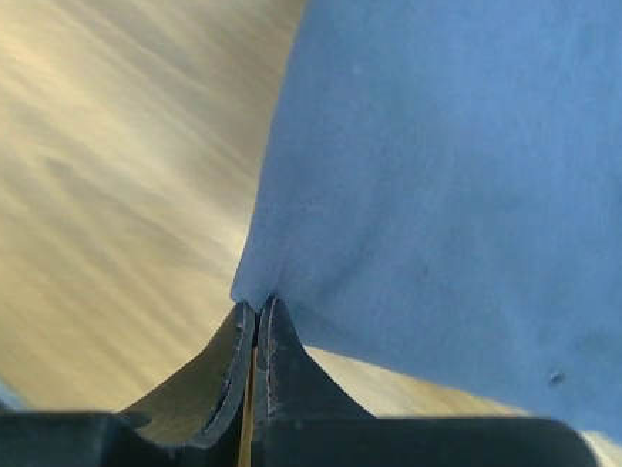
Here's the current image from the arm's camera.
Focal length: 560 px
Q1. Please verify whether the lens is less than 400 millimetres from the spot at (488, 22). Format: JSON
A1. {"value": true}

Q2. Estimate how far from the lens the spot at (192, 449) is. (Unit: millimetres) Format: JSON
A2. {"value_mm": 41}

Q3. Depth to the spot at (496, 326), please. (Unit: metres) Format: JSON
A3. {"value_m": 0.209}

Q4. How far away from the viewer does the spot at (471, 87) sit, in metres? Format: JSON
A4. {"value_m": 0.193}

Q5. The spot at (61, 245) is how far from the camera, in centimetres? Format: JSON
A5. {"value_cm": 25.2}

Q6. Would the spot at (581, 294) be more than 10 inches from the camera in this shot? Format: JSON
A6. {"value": false}

